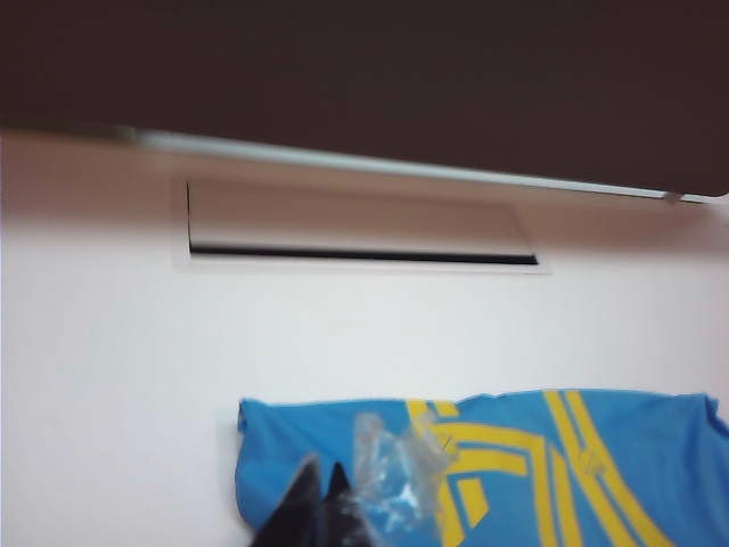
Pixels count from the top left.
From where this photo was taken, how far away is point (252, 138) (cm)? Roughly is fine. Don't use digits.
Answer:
Fifty-two centimetres.
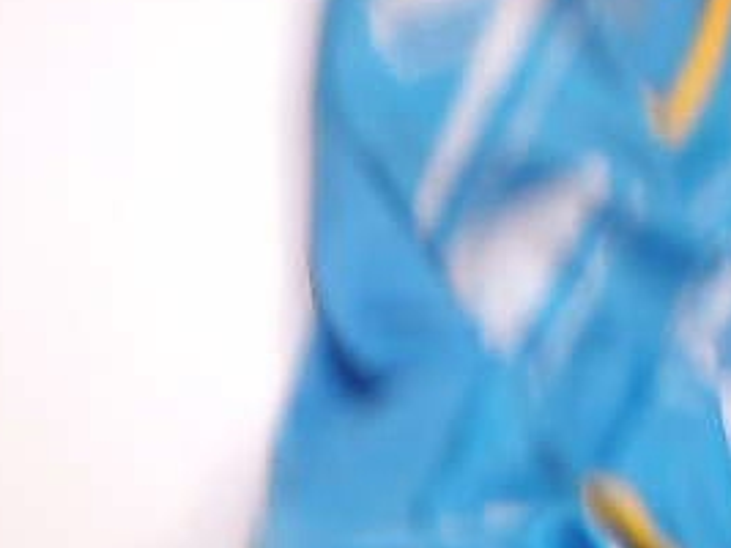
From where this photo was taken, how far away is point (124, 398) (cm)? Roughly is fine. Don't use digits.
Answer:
Twenty-seven centimetres.
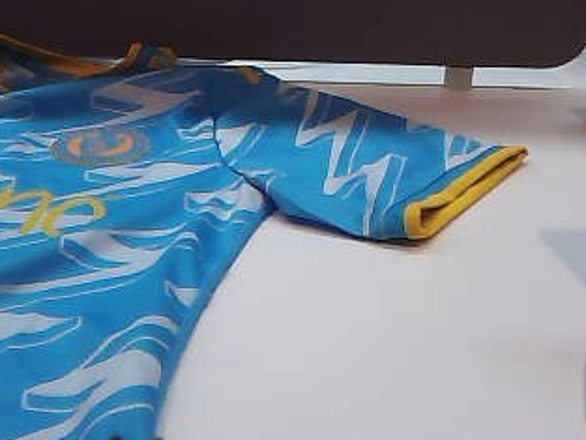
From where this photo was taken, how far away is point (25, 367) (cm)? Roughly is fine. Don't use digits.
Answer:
Thirty-nine centimetres.
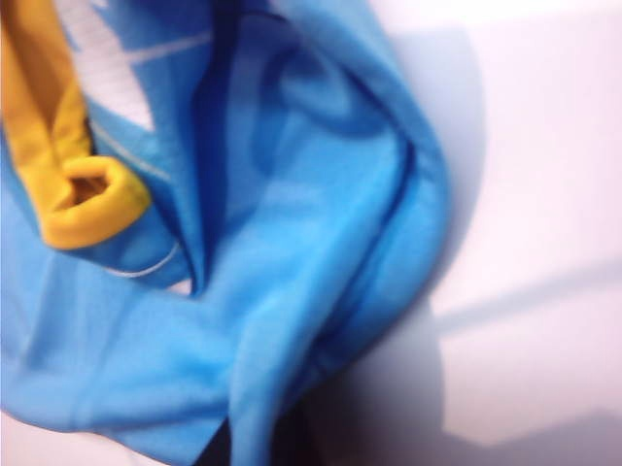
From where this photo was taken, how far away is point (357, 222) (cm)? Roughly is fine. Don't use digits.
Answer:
Eight centimetres.
